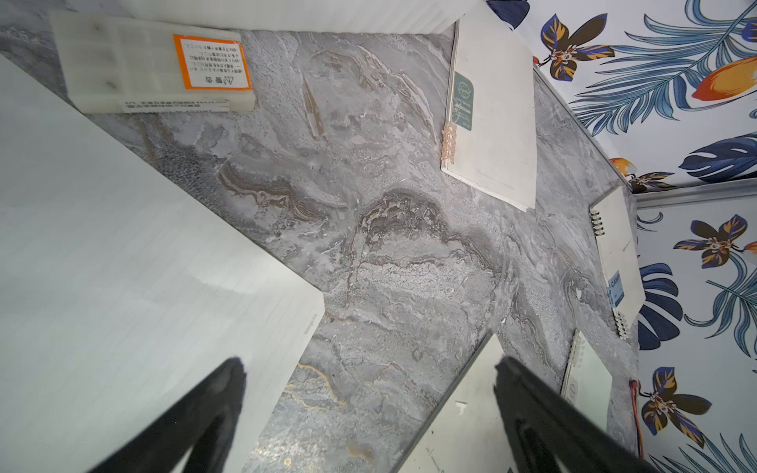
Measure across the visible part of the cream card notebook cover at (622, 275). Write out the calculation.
Actual size ~ 25.9 cm
Opposite edges: (605, 196), (633, 322)
Size in the image = sqrt((633 - 605)**2 + (322 - 196)**2) = 129 px
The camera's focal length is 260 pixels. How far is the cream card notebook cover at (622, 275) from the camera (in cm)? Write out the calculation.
Depth = focal length * actual size / size in the image = 260 * 25.9 / 129 = 52.2 cm
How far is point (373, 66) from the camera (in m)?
0.28
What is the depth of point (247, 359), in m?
0.19
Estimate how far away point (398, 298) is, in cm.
26.3
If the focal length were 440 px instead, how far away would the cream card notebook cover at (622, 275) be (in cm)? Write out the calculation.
Depth = focal length * actual size / size in the image = 440 * 25.9 / 129 = 88.3 cm
